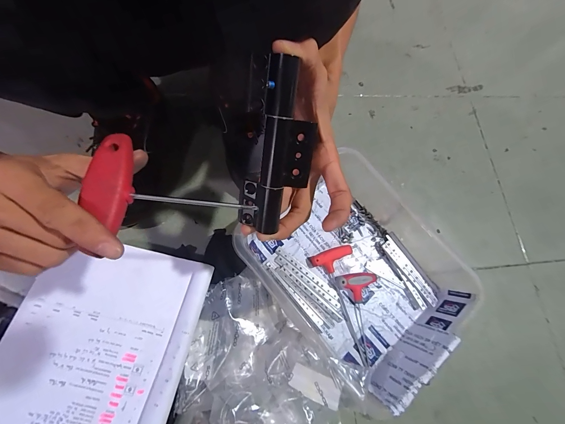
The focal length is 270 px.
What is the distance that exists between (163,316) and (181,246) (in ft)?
0.418

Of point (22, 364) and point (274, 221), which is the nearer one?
point (274, 221)

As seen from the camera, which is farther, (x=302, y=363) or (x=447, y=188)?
(x=447, y=188)

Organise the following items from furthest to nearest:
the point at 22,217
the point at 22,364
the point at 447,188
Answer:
the point at 447,188 → the point at 22,364 → the point at 22,217

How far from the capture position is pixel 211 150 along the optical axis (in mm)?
514

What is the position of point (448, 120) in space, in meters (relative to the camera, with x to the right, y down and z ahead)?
(0.378, -0.207, 0.610)

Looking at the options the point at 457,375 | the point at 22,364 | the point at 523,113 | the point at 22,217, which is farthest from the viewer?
the point at 523,113

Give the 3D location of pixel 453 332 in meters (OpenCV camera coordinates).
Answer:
(0.250, 0.176, 0.393)

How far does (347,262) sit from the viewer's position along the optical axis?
482mm

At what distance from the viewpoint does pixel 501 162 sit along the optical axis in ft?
1.925

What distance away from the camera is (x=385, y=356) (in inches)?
17.25

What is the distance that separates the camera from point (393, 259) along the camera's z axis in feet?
1.584

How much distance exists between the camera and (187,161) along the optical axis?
508mm

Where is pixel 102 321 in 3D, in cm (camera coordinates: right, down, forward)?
(-22.8, 13.9, 34.1)

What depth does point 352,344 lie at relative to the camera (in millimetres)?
440

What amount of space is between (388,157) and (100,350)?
586mm

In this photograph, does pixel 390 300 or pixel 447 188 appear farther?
pixel 447 188

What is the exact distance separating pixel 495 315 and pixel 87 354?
61.7 cm

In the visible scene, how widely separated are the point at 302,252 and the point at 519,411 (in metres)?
0.425

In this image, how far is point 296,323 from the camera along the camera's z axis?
39.0 centimetres

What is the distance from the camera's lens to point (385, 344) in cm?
44.4

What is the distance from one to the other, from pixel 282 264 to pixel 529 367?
446mm

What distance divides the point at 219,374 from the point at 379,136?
0.530 metres
